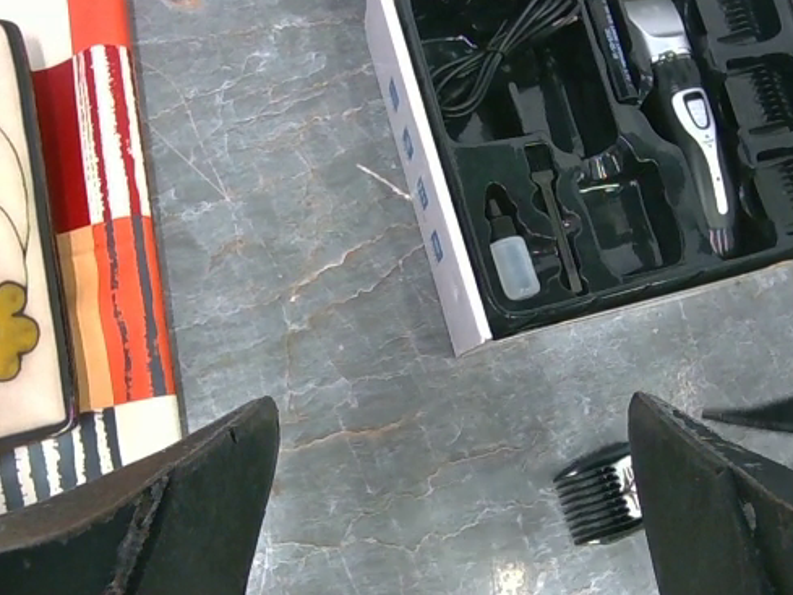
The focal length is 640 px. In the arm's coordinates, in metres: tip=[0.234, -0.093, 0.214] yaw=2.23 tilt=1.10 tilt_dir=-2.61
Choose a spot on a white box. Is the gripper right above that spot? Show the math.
White box: at (453, 252)
Where the gripper would land: (368, 440)
Offset right in the picture ≈ 0.034 m
Offset up in the picture ≈ 0.089 m
Picture right, in the arm's axes = (cos(yaw), sin(yaw)) = (cos(2.23), sin(2.23)) = (-0.612, 0.790)
Picture up, in the arm's axes = (-sin(yaw), cos(yaw)) = (-0.790, -0.612)
Move = offset right · picture right + offset up · picture up = 0.034 · (-0.612, 0.790) + 0.089 · (-0.790, -0.612) = (-0.091, -0.028) m
Target = tip + move = (0.234, -0.093) + (-0.091, -0.028) = (0.143, -0.121) m
Length of the move = √((-0.091)² + (-0.028)²) = 0.095 m
Lined up (within 0.02 m)? 0.095 ≥ 0.02, so no
